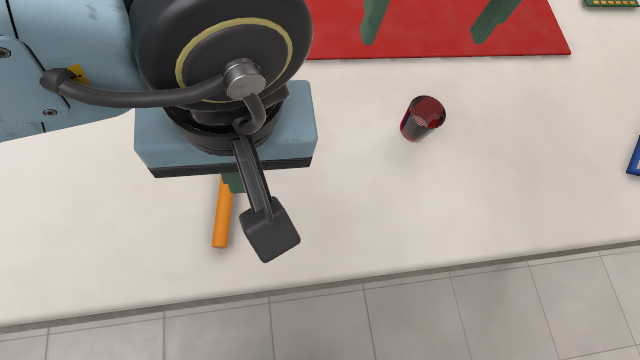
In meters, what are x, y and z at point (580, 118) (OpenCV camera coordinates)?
(0.459, -0.108, 0.635)

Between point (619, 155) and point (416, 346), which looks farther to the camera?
point (416, 346)

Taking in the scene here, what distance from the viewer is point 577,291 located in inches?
52.56

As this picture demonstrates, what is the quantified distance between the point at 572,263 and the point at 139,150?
1611 mm

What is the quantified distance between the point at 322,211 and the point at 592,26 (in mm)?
685

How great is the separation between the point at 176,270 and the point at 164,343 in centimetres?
79.1

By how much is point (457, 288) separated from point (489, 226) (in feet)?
2.742

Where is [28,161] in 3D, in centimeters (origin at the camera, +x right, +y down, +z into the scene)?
(-38.2, -2.4, 47.2)

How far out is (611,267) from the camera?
4.562 feet

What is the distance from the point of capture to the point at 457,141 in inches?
22.86

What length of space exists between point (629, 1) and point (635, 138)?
13.08 inches

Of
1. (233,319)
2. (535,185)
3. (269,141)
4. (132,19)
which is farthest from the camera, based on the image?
(233,319)

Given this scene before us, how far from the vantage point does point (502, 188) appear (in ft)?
1.843

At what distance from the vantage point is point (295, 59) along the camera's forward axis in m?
0.151

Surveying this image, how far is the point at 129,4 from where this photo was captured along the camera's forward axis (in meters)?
0.121

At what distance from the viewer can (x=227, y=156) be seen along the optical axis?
0.769ft

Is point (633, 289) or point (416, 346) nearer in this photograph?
point (416, 346)

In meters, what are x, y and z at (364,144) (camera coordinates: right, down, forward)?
(0.068, -0.054, 0.554)

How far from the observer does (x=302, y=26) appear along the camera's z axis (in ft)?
0.441

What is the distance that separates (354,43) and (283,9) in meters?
0.525

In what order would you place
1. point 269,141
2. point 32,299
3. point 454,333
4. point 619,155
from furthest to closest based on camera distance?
point 454,333 → point 619,155 → point 32,299 → point 269,141

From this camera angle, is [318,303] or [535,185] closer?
[535,185]

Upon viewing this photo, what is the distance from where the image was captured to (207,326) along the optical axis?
1117 millimetres
